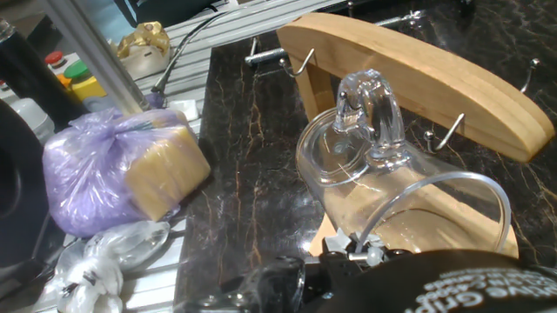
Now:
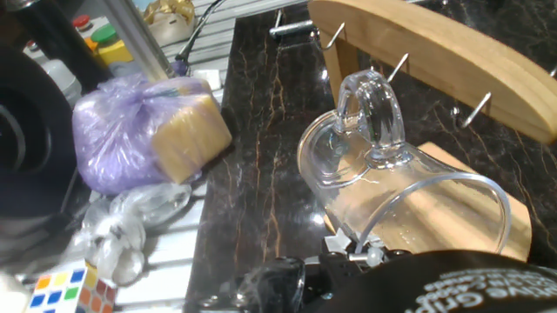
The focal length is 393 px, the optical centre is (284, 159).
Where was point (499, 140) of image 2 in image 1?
[478, 156]
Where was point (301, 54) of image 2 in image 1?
[277, 80]
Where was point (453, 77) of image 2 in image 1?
[425, 98]
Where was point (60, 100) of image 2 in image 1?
[31, 140]
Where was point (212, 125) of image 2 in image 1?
[189, 157]
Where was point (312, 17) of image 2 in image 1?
[282, 44]
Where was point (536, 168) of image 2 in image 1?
[519, 182]
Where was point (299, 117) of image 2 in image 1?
[279, 144]
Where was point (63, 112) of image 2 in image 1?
[34, 152]
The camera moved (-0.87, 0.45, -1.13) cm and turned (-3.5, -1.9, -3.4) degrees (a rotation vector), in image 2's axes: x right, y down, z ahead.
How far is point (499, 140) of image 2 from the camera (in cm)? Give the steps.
Same point in image 1: (478, 156)
Lens distortion: small
With the camera's turn undone = (478, 156) rotated by (3.5, 1.9, 3.4) degrees = (495, 144)
Disparity in x = 495 - 499 = -4 px, too small to triangulate
Depth by eye ≈ 42.9 cm
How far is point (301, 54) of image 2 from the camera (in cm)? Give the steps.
Same point in image 1: (277, 80)
Lens distortion: small
With the camera's turn undone = (277, 80) rotated by (3.5, 1.9, 3.4) degrees = (296, 55)
Disparity in x = 296 - 301 = -5 px, too small to triangulate
Depth by eye ≈ 64.1 cm
